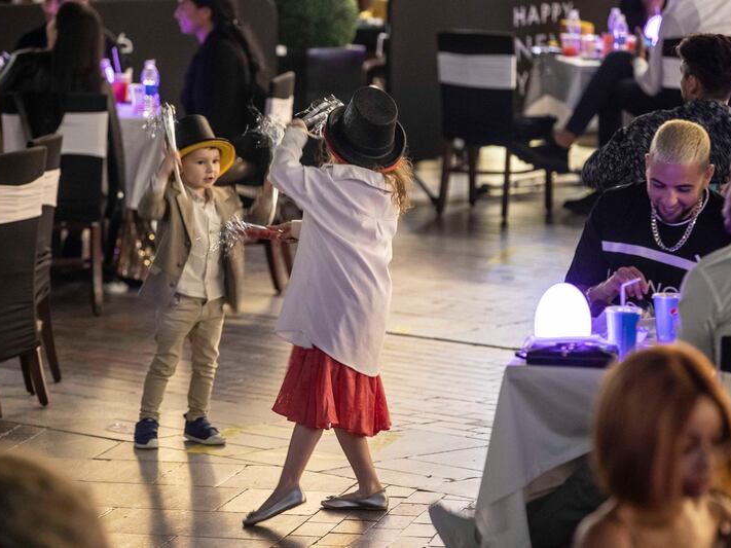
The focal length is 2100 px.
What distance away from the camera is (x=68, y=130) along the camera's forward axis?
1082cm

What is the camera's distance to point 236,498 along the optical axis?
22.6ft

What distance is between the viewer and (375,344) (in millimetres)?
6458

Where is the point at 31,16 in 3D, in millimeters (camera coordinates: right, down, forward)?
(-2360, -1816, 14827)

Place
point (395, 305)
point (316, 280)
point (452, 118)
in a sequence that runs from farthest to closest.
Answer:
point (452, 118)
point (395, 305)
point (316, 280)

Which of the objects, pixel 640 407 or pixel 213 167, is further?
pixel 213 167

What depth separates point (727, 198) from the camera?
16.1 ft

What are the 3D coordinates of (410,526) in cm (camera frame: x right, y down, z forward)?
(14, 78, 646)

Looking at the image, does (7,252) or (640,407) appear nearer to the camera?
(640,407)

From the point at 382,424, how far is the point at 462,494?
48 centimetres

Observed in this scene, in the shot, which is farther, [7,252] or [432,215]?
[432,215]

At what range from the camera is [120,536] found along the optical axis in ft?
21.0

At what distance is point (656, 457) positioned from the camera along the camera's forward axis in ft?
10.8

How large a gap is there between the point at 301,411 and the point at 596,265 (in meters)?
1.01

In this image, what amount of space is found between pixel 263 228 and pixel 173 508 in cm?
95

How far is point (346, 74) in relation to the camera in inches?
678

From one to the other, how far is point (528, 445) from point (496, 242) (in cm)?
879

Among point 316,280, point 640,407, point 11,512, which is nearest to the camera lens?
point 11,512

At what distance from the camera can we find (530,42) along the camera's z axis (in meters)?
18.8

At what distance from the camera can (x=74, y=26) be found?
35.9 ft

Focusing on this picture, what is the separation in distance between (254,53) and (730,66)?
4757 millimetres

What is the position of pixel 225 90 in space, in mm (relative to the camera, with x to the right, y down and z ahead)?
(-749, -981, 11246)

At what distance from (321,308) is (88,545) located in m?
3.47
